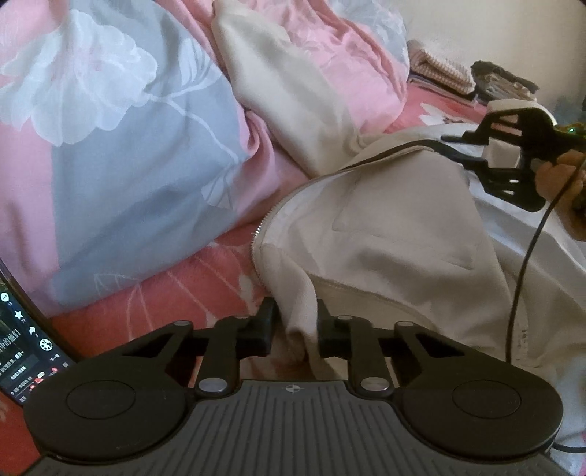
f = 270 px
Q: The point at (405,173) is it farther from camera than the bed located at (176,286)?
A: Yes.
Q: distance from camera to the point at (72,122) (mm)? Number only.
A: 101
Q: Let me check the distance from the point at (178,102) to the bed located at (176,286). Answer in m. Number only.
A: 0.123
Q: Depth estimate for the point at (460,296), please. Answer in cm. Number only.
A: 15.8
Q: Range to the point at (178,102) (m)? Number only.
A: 0.152
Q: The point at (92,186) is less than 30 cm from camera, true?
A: Yes.
